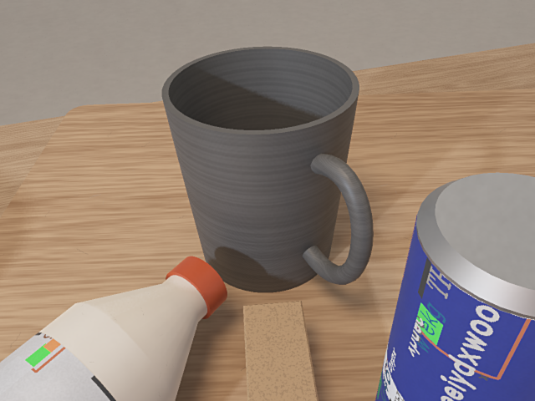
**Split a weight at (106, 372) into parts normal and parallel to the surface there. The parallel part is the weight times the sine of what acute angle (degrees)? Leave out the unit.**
33

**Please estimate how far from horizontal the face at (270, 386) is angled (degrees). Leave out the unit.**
0

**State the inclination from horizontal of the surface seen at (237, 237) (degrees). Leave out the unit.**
86

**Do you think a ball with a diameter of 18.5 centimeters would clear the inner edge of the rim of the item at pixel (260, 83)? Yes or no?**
No

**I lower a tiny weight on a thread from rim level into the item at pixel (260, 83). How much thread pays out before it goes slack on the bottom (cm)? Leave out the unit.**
10.5

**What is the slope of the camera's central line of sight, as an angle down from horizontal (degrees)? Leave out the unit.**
39

